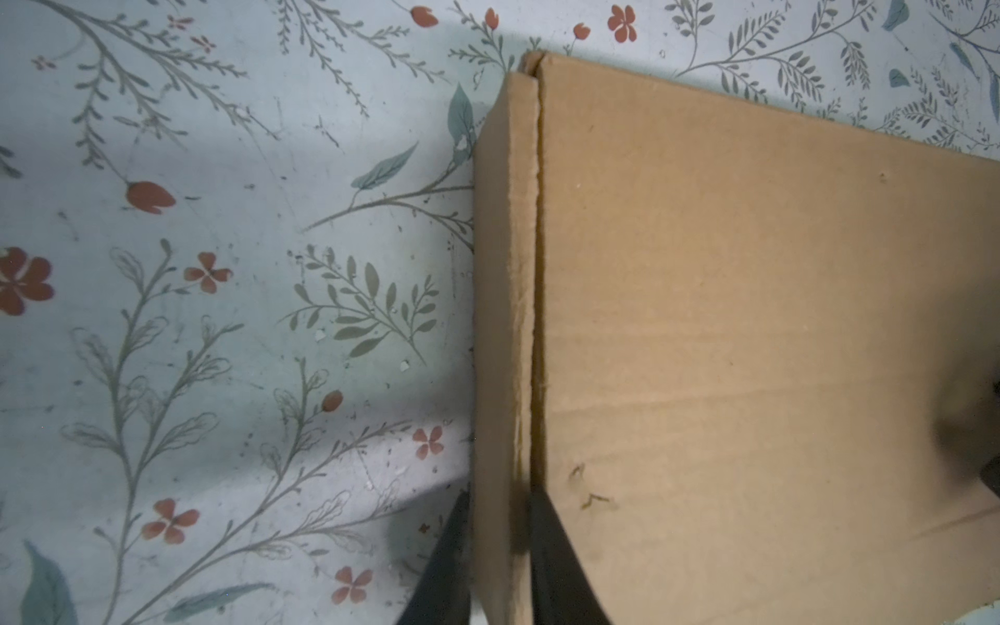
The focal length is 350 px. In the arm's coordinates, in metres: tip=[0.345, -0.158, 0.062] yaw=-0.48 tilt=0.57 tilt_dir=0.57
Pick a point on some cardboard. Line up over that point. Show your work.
Cardboard: pixel (741, 276)
Where the gripper would land: (496, 512)
Gap right in the picture ~ 0.089 m
Gap up in the picture ~ 0.063 m
Picture right, in the arm's axes = (cos(yaw), sin(yaw)) = (cos(-0.48), sin(-0.48)) = (0.887, -0.462)
Picture up, in the arm's axes = (-sin(yaw), cos(yaw)) = (0.462, 0.887)
Move = gap right * picture right + gap up * picture up = 0.089 * (0.887, -0.462) + 0.063 * (0.462, 0.887) = (0.108, 0.015) m
Target = tip + move = (0.345, -0.158) + (0.108, 0.015) = (0.453, -0.143) m
Length of the move = sqrt(0.108**2 + 0.015**2) = 0.109 m
Lined up before the move (within 0.02 m)? 0.109 >= 0.02, so no
